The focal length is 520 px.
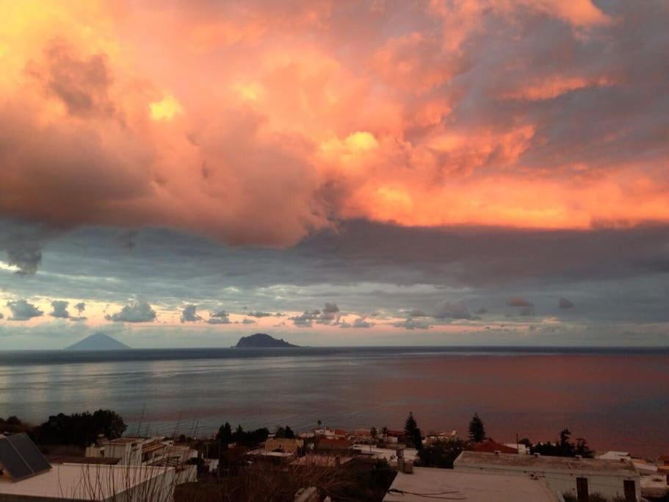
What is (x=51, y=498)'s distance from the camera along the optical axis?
7602 millimetres

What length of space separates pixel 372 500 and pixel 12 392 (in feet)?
258

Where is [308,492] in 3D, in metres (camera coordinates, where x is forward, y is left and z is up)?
(7.17, 0.35, -3.33)

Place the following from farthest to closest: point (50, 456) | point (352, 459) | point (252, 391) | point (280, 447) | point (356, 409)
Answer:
point (252, 391) → point (356, 409) → point (280, 447) → point (352, 459) → point (50, 456)

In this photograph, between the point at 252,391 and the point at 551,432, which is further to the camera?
the point at 252,391

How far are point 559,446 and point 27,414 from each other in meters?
47.7

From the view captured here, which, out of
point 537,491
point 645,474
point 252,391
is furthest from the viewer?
point 252,391

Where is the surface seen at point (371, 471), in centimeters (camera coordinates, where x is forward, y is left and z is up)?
(1395, -99, -591)

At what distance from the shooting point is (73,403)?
2365 inches

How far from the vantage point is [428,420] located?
5166cm

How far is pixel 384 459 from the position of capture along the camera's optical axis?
845 inches

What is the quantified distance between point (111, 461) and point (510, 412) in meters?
53.3

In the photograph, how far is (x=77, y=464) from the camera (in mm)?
9906

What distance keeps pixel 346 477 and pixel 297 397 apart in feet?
195

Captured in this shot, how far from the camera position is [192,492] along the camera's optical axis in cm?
612

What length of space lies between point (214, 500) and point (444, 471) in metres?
6.08

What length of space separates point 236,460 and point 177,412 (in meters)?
38.2

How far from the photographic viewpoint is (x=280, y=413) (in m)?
54.9

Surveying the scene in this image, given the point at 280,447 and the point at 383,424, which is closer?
the point at 280,447

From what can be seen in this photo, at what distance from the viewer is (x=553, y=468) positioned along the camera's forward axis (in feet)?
50.2

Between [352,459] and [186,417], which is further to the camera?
[186,417]

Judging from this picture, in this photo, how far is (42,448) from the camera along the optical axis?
18.4 m

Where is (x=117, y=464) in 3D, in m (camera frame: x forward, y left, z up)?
(10.47, 4.38, -4.30)
